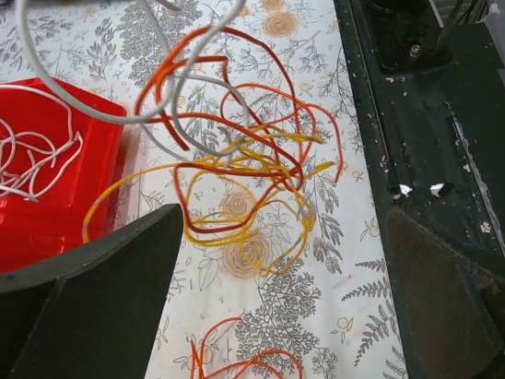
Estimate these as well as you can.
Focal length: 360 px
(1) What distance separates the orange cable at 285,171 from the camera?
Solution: 31.7 cm.
